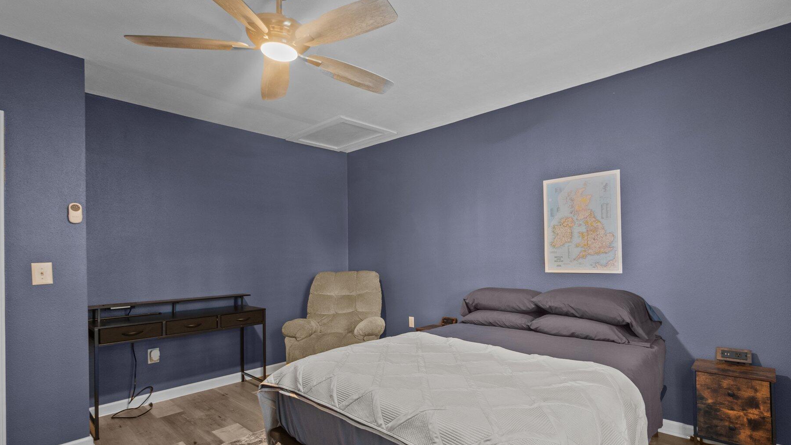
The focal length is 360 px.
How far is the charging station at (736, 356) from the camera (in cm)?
214.7
